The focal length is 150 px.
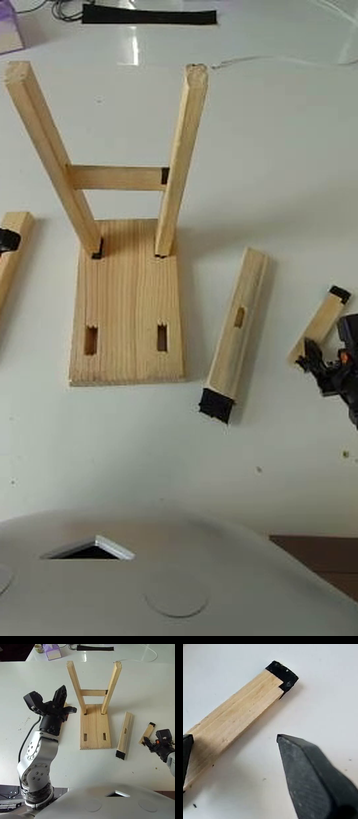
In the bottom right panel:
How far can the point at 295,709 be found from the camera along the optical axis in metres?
0.132

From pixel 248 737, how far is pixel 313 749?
0.173 feet

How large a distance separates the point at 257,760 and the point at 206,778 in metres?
0.037

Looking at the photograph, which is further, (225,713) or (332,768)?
(225,713)

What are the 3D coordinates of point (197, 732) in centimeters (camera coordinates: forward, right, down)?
(9.5, -4.9, 0.1)

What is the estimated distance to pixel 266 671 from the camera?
128mm

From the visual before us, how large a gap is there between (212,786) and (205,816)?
0.018 m

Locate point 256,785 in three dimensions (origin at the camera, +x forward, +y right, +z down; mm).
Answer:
(103, -10, 37)

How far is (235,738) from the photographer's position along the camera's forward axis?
0.102 metres

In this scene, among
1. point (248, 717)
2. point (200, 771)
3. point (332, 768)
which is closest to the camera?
point (332, 768)

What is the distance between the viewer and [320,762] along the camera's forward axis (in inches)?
2.67

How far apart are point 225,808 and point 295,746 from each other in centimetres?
6.0

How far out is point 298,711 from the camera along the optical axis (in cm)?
13.3

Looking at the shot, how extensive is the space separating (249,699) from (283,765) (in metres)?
0.056

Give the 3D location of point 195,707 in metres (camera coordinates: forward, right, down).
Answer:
(0.109, -0.059, -0.019)

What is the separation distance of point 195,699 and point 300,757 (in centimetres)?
9.1

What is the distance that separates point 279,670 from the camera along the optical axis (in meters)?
0.131

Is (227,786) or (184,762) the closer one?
(184,762)

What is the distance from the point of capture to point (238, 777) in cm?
10.0

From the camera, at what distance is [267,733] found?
0.118 meters

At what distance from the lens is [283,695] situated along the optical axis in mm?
134

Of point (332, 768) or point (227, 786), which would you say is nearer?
point (332, 768)

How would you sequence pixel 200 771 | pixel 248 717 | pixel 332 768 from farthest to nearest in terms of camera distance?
pixel 248 717
pixel 200 771
pixel 332 768
